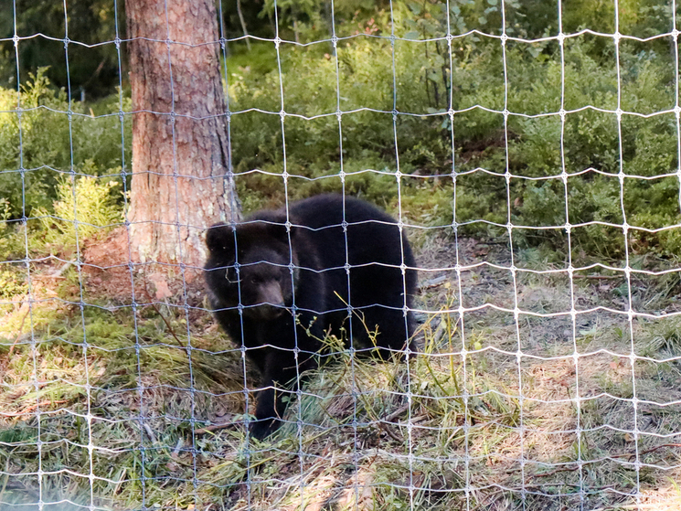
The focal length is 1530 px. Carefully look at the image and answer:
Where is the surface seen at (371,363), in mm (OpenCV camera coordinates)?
(203, 704, 9992)

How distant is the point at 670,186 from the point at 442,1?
466cm

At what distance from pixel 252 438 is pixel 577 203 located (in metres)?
4.69

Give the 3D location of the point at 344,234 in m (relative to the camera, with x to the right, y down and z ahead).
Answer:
(0.03, -0.14, 10.49)

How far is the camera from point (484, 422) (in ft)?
26.5

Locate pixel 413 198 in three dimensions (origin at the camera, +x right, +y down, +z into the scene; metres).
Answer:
(0.69, -0.54, 14.51)

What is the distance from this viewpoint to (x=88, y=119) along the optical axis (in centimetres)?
1661

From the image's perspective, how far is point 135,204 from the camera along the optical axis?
40.8 ft

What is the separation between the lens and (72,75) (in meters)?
24.8

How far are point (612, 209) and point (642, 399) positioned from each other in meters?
4.29

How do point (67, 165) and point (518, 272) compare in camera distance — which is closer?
point (518, 272)

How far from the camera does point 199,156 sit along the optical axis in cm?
1218

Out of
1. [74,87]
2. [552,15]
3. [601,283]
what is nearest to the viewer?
[601,283]

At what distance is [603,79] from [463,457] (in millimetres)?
7604

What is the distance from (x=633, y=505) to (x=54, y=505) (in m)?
3.08

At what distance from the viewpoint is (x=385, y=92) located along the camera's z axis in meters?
16.4

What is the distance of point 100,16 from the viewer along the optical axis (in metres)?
22.3

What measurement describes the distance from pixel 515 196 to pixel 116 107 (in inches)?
256

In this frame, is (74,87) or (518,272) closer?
(518,272)

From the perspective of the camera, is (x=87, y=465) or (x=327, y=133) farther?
(x=327, y=133)

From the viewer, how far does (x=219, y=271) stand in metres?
9.45

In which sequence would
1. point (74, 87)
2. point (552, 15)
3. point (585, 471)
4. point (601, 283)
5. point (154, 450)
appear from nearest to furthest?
point (585, 471), point (154, 450), point (601, 283), point (552, 15), point (74, 87)

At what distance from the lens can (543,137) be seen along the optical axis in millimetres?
12914
